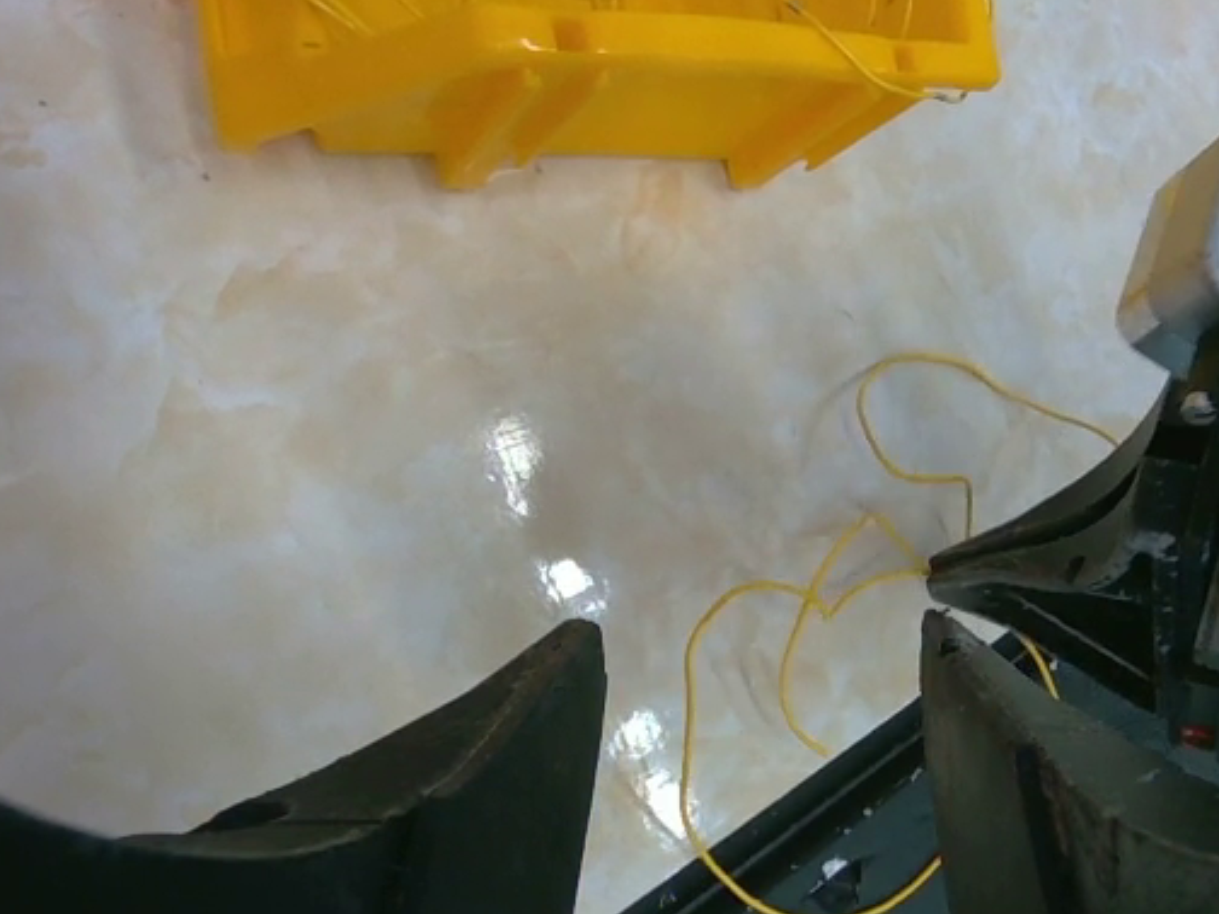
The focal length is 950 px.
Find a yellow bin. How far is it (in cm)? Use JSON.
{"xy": [468, 51], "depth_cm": 17.1}
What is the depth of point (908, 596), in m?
0.316
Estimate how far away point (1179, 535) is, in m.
0.194
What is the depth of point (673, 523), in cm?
27.0
